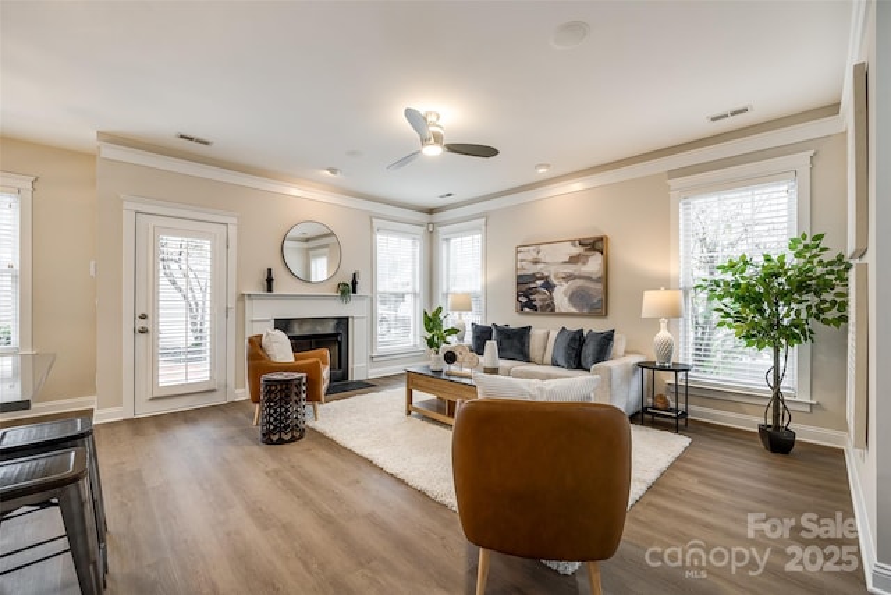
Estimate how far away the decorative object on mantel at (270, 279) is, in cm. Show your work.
Edges: (269, 266), (269, 293)
Physical span ~ 34.4 cm
Span in pixels = 293 - 266 = 27 px
Focal length ~ 400 px
Depth = focal length * physical span / span in pixels = 400 * 34.4 / 27 = 509.6 cm
